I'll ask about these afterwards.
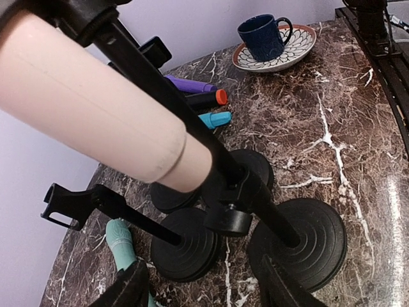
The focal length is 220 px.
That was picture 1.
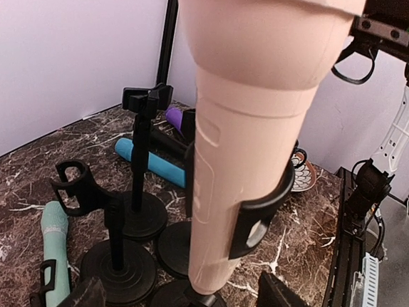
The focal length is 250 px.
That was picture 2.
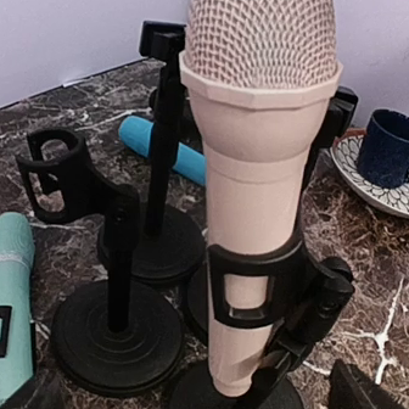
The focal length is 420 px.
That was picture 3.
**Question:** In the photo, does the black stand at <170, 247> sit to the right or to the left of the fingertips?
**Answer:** left

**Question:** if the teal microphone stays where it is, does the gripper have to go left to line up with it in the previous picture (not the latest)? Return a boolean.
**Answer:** true

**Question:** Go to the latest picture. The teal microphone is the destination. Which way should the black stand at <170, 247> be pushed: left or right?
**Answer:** left

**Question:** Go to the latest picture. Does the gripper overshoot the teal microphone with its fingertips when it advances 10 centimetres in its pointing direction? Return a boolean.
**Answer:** false

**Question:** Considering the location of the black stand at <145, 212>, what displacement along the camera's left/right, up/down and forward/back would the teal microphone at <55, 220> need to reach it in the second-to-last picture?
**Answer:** 13.0 centimetres to the right, 0.2 centimetres up, 7.6 centimetres forward

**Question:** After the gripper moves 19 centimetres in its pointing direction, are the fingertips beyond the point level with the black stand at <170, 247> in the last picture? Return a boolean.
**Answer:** false

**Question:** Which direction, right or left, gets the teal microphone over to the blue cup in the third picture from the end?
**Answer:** right

